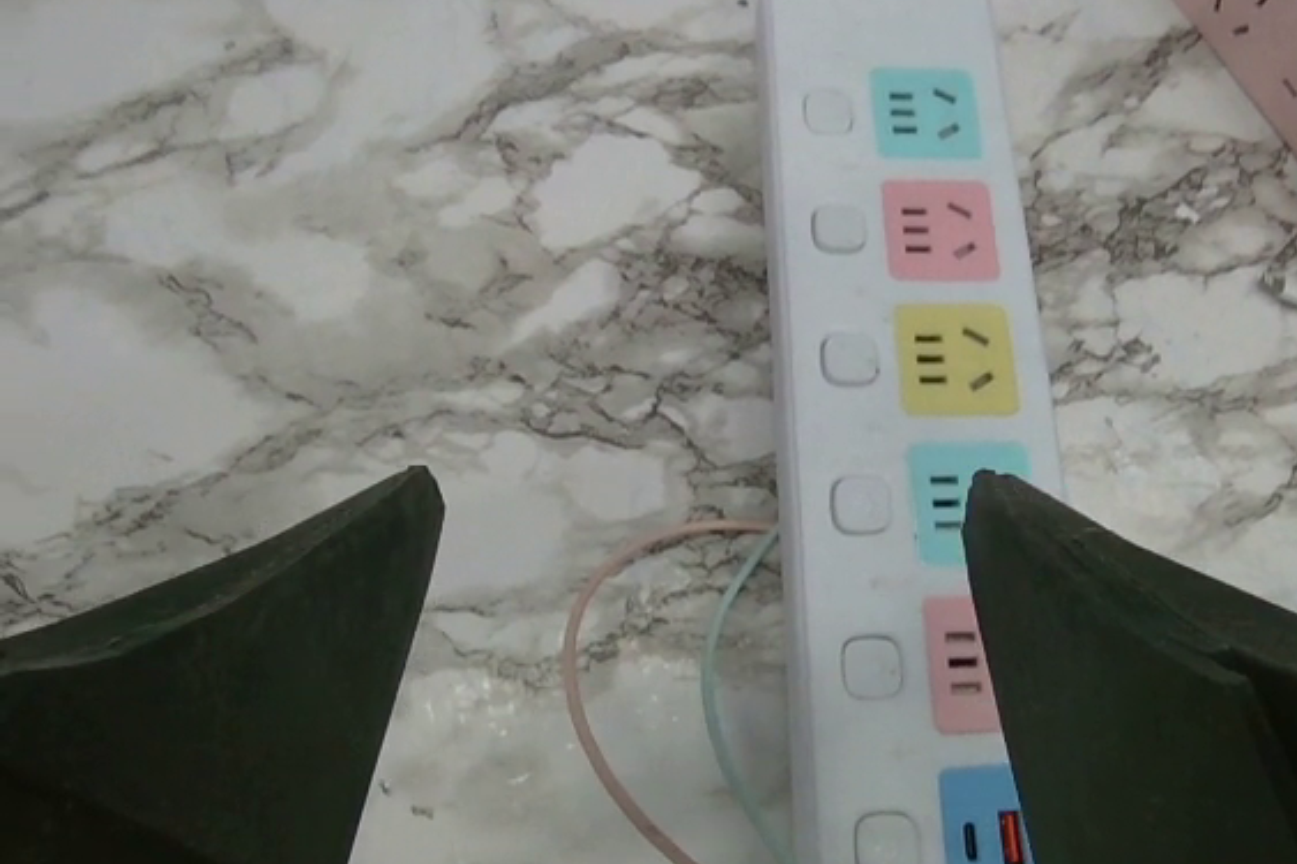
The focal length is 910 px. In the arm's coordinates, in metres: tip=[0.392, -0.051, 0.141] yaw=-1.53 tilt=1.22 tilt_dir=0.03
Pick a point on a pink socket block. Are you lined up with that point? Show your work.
Pink socket block: at (938, 222)
Where the gripper would land if lowered vertically: (707, 590)
Error right in the picture: about 0.069 m
Error up in the picture: about 0.106 m
Picture right, in the arm's axes = (cos(yaw), sin(yaw)) = (cos(-1.53), sin(-1.53)) = (0.041, -0.999)
Picture up, in the arm's axes = (-sin(yaw), cos(yaw)) = (0.999, 0.041)
Move = error right * picture right + error up * picture up = 0.069 * (0.041, -0.999) + 0.106 * (0.999, 0.041) = (0.109, -0.065) m
Target = tip + move = (0.392, -0.051) + (0.109, -0.065) = (0.501, -0.116) m
Distance to move = sqrt(0.109^2 + (-0.065)^2) = 0.127 m
Lined up (within 0.02 m)? 0.127 >= 0.02, so no
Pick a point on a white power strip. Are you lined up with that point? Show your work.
White power strip: at (908, 349)
Where the gripper would land if lowered vertically: (707, 590)
Error right in the picture: about 0.057 m
Error up in the picture: about 0.065 m
Picture right, in the arm's axes = (cos(yaw), sin(yaw)) = (cos(-1.53), sin(-1.53)) = (0.041, -0.999)
Picture up, in the arm's axes = (-sin(yaw), cos(yaw)) = (0.999, 0.041)
Move = error right * picture right + error up * picture up = 0.057 * (0.041, -0.999) + 0.065 * (0.999, 0.041) = (0.067, -0.054) m
Target = tip + move = (0.392, -0.051) + (0.067, -0.054) = (0.459, -0.105) m
Distance to move = sqrt(0.067^2 + (-0.054)^2) = 0.086 m
Lined up (within 0.02 m)? 0.086 >= 0.02, so no
